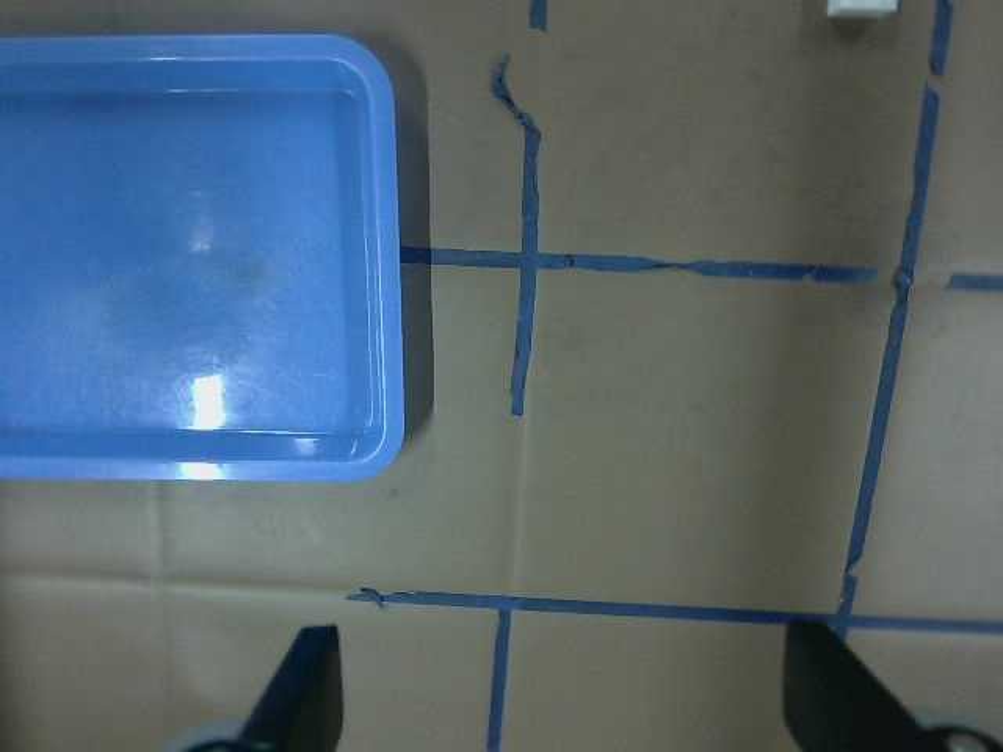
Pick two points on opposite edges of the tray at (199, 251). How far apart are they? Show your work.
Actual span ≈ 26.5 cm
Edge pixels: (201, 36), (201, 478)
Span in the image = 478 - 36 = 442 px
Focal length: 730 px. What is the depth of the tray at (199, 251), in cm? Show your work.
Distance from the camera = focal length * actual span / span in the image = 730 * 26.5 / 442 = 43.8 cm
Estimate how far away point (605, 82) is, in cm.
43.5
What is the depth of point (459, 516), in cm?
50.1
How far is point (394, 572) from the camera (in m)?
0.512
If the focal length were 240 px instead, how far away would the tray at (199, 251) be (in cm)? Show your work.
Distance from the camera = focal length * actual span / span in the image = 240 * 26.5 / 442 = 14.4 cm
